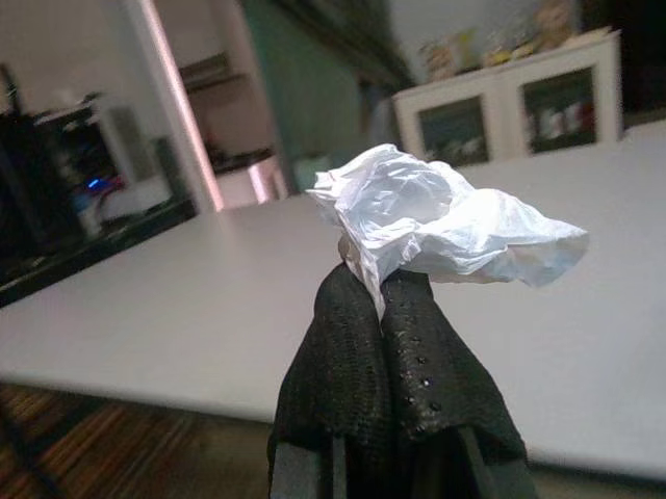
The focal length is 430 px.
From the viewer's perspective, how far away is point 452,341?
67mm

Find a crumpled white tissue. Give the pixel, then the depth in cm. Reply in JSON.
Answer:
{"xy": [443, 219], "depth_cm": 10.1}

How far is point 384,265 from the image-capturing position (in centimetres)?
8.8

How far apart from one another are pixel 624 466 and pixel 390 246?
0.216m

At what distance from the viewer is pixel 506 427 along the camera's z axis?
0.062 metres

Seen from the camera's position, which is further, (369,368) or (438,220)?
(438,220)

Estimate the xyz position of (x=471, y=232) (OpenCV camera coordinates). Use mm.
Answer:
(32, -4, 99)

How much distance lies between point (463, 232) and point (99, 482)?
1.071m

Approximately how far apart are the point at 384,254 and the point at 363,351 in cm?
2.9

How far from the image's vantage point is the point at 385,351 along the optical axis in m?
0.066

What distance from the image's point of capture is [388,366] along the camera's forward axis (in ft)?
0.209

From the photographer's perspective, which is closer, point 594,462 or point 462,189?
point 462,189

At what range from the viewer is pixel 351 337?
0.218 feet

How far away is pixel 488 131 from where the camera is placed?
126.6 centimetres

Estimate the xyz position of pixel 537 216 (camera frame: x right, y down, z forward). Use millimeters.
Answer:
(51, -8, 107)

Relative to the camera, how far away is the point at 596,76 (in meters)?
1.153

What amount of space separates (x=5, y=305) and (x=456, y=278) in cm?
115.5
